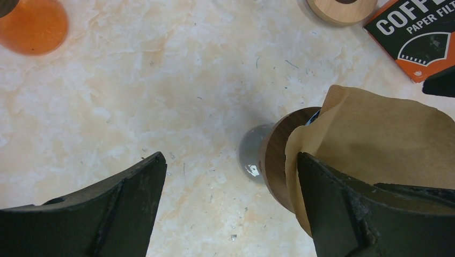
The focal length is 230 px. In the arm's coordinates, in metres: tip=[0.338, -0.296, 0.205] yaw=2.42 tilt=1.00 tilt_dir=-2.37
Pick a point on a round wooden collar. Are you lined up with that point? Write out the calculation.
Round wooden collar: pixel (342, 13)
Where the gripper would land if lowered straight down: (217, 158)
Gap right in the picture ≈ 0.186 m
Gap up in the picture ≈ 0.218 m
Picture right, in the arm's axes = (cos(yaw), sin(yaw)) = (cos(2.42), sin(2.42)) = (-0.751, 0.661)
Picture up, in the arm's axes = (-sin(yaw), cos(yaw)) = (-0.661, -0.751)
Move = gap right × picture right + gap up × picture up = 0.186 × (-0.751, 0.661) + 0.218 × (-0.661, -0.751) = (-0.284, -0.041) m
Goal = tip + move = (0.338, -0.296) + (-0.284, -0.041) = (0.054, -0.337) m
Distance to move = √((-0.284)² + (-0.041)²) = 0.287 m
Lined up (within 0.02 m)? 0.287 ≥ 0.02, so no
